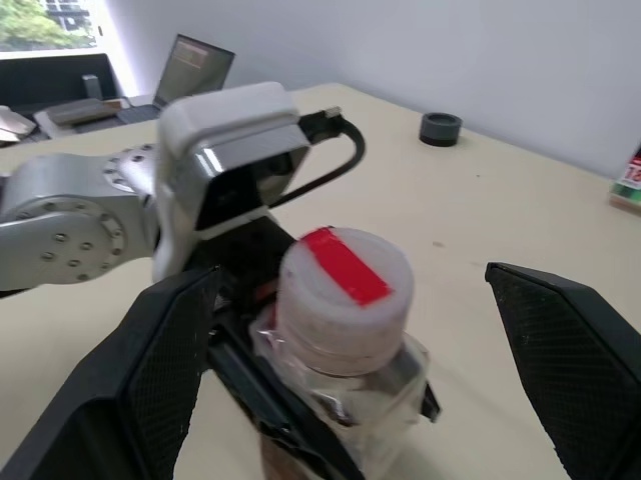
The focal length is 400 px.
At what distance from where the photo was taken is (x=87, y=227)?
0.205 m

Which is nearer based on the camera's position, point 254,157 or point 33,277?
point 254,157

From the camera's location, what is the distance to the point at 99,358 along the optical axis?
61 mm

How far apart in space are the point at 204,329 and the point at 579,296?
7.7cm

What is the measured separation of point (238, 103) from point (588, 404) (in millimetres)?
122

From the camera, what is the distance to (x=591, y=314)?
6.9 centimetres

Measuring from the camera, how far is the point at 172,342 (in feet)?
0.234

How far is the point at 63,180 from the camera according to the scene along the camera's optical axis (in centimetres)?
20.3

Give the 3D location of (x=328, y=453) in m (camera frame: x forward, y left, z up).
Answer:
(0.117, -0.004, -0.064)

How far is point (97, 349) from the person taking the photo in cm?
6.3

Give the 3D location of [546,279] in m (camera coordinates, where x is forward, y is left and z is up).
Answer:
(0.083, -0.049, -0.008)

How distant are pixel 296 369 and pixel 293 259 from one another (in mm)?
33

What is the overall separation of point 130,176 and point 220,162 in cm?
11.8

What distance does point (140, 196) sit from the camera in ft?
0.692

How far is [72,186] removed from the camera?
202 millimetres

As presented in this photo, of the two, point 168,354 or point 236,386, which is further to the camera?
point 236,386

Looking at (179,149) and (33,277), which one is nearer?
(179,149)
